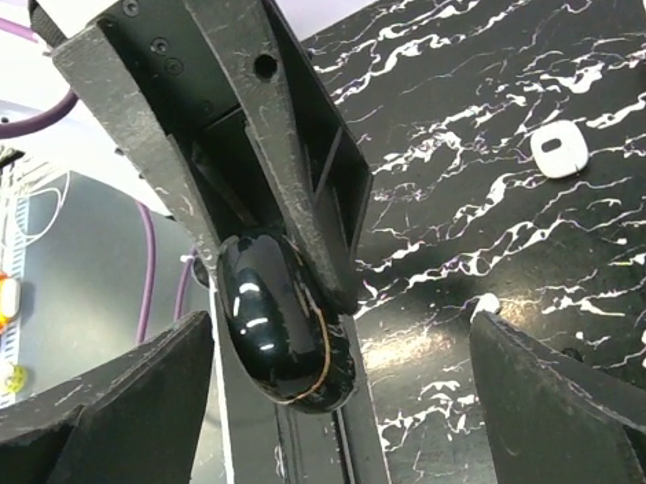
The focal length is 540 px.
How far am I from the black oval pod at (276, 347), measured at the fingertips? That's about 24 mm.
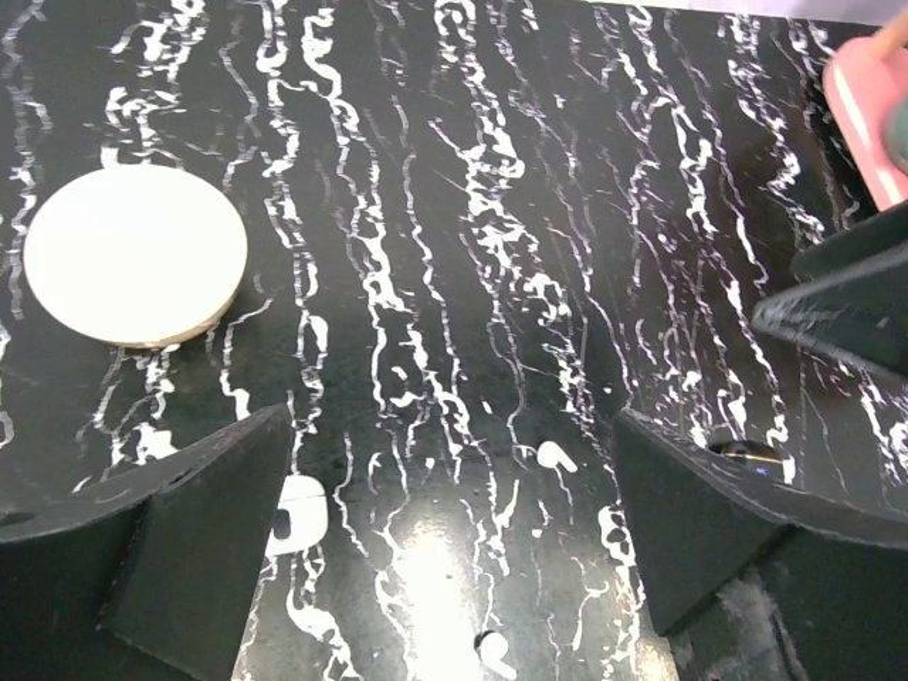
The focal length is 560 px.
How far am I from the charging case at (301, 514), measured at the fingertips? That's about 222 mm.
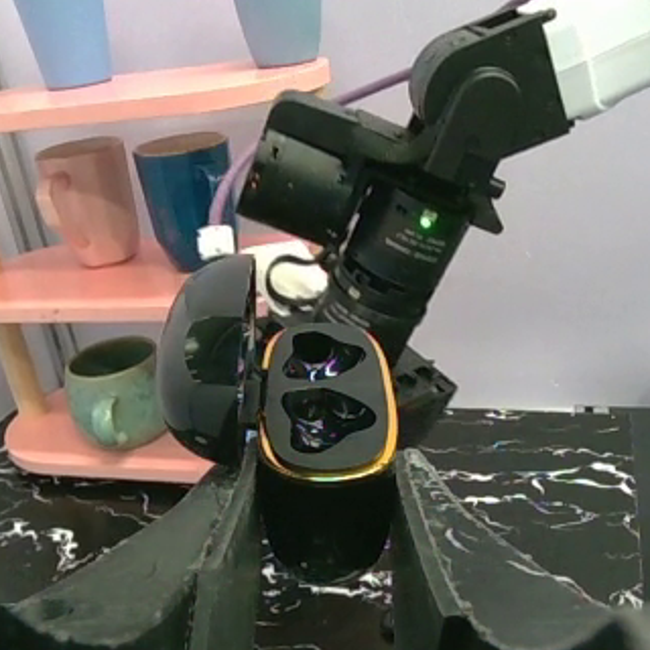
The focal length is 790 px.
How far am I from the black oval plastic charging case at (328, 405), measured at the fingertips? That's about 20 mm.
